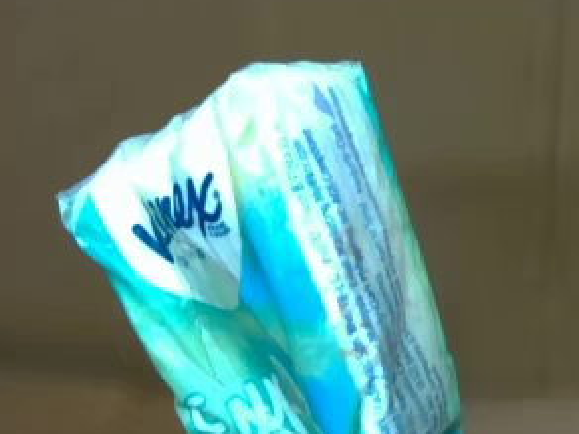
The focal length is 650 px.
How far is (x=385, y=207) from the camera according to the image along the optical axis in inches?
3.49

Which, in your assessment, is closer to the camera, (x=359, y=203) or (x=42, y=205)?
(x=359, y=203)

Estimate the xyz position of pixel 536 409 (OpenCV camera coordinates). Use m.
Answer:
(0.193, 0.151, 0.476)

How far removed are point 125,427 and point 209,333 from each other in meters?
0.535

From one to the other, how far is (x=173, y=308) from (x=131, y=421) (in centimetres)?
53.5

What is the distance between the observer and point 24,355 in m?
0.679

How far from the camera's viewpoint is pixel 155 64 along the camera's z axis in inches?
14.24

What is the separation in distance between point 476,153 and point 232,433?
0.283m

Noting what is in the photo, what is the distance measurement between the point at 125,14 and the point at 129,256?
0.277 meters

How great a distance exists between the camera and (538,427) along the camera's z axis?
46.5cm

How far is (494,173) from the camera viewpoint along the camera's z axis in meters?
0.358

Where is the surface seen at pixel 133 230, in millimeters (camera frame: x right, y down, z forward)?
(-21, 2, 92)

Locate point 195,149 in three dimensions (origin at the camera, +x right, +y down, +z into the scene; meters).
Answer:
(-0.011, -0.008, 0.081)

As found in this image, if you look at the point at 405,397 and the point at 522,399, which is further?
the point at 522,399

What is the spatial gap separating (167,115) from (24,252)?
0.715ft

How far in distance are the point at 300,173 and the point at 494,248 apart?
351mm

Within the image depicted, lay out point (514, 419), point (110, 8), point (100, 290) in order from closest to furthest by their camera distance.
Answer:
1. point (110, 8)
2. point (514, 419)
3. point (100, 290)

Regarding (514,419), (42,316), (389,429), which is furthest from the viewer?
(42,316)

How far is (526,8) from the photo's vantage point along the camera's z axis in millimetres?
283

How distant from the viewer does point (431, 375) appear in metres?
0.089

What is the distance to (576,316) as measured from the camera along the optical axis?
429 mm

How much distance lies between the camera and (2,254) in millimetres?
546

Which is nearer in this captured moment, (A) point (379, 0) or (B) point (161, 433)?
(A) point (379, 0)
